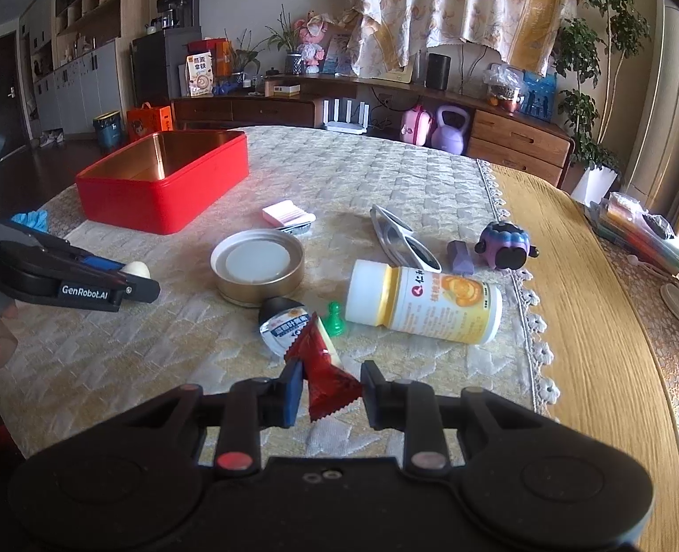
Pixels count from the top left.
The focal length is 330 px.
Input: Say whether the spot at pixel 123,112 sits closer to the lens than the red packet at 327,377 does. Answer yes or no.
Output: no
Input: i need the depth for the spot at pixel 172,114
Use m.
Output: 1.904 m
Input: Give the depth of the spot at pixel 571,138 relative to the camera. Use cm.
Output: 119.8 cm
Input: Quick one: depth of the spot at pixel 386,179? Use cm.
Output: 44.4 cm
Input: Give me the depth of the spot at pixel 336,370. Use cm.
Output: 13.3 cm
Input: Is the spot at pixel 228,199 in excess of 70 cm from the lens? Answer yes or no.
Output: no
